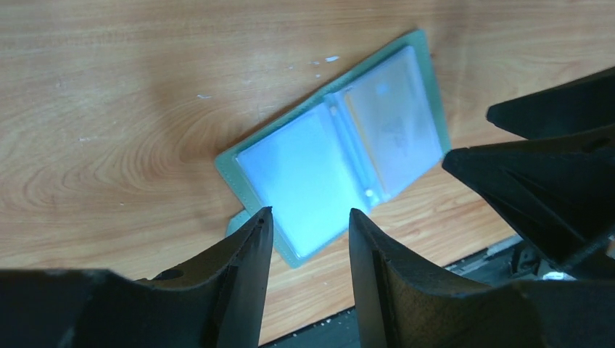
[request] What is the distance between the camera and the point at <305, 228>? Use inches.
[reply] 8.5 inches
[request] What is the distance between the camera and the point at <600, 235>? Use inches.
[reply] 5.2 inches
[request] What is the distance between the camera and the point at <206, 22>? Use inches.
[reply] 6.1 inches
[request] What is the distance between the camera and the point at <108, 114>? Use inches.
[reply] 6.0 inches
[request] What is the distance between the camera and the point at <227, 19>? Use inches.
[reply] 6.3 inches
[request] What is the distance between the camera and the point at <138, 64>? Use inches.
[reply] 5.9 inches
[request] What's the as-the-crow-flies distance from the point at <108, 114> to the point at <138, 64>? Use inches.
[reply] 1.1 inches
